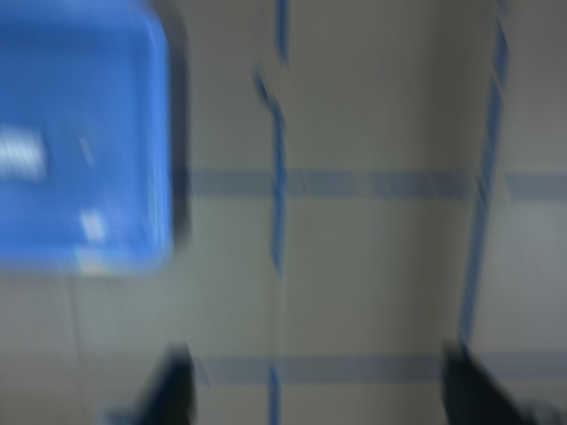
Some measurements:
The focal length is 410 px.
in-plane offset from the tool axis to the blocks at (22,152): Left by 29 centimetres, then up by 10 centimetres
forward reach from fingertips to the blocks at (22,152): 27 centimetres
